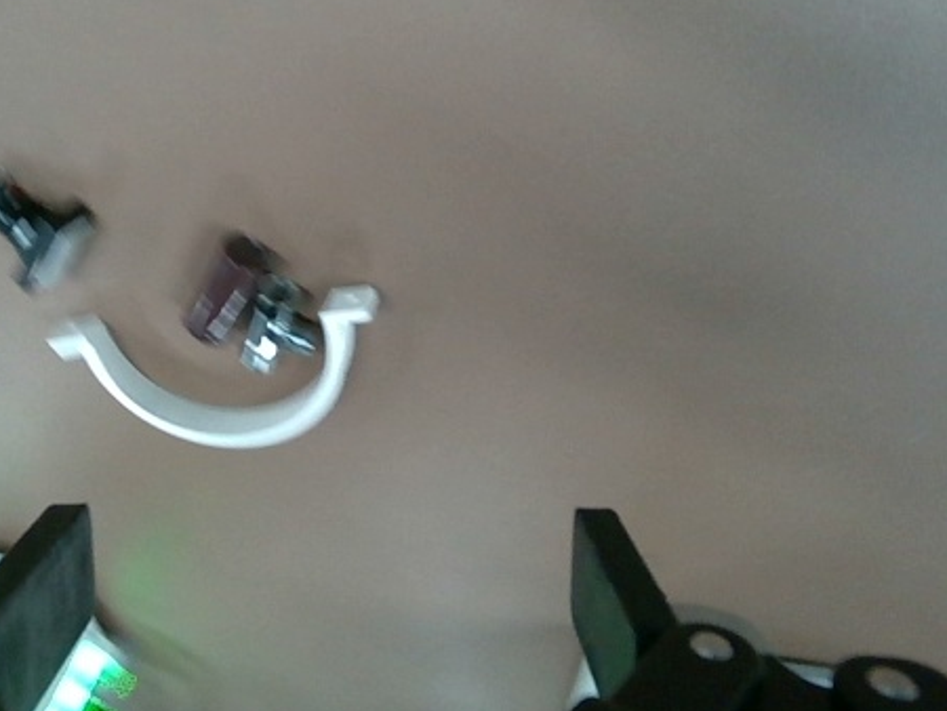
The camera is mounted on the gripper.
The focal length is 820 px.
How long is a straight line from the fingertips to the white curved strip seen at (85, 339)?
about 14.4 inches

